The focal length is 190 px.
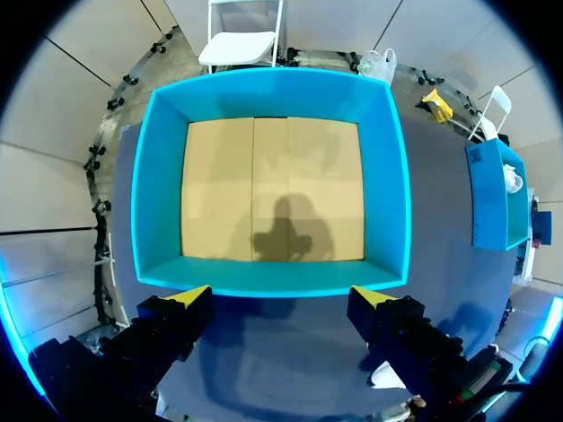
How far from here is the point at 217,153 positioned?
341 millimetres

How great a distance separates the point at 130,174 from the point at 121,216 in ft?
0.35

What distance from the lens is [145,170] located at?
22.5 centimetres

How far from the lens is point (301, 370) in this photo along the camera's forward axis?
0.33m

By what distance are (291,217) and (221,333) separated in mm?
293

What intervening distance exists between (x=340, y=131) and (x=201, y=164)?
0.925ft

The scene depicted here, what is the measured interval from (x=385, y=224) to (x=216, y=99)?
0.34 m

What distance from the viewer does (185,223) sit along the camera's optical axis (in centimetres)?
33.8

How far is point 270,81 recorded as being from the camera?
23.5 centimetres

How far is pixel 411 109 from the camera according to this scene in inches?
45.37

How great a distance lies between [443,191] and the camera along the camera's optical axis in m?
0.35

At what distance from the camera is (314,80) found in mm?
229

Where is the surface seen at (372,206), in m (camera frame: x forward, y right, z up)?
(0.310, 0.160, 0.008)

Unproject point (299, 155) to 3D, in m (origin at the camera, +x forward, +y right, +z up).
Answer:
(0.343, 0.033, 0.103)

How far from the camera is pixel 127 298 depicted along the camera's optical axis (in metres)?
0.34

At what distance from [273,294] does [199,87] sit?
1.034 ft

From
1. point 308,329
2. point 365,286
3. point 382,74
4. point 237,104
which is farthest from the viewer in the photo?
point 382,74

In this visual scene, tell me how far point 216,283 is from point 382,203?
268mm

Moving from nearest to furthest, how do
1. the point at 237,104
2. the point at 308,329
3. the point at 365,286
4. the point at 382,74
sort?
the point at 365,286, the point at 237,104, the point at 308,329, the point at 382,74

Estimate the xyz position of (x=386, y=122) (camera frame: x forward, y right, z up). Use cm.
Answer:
(23.1, 15.6, 13.4)

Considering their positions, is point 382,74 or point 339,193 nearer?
point 339,193

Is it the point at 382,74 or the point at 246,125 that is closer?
the point at 246,125

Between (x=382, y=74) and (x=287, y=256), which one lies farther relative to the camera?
(x=382, y=74)
